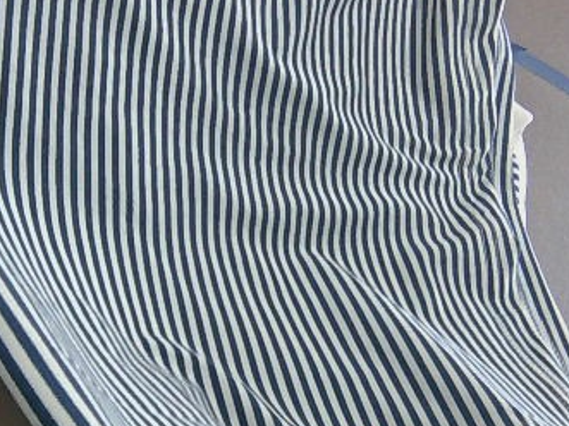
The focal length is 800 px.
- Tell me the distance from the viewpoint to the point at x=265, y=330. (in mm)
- Approx. 344 millimeters
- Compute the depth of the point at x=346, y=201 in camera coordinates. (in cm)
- Approx. 38.6 centimeters
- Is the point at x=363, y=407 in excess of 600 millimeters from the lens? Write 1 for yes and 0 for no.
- 0
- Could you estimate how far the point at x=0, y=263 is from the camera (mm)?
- Approx. 247 millimeters
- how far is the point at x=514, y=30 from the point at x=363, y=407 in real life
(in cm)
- Approx. 27.0 centimeters
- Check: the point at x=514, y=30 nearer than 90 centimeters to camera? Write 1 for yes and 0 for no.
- 1
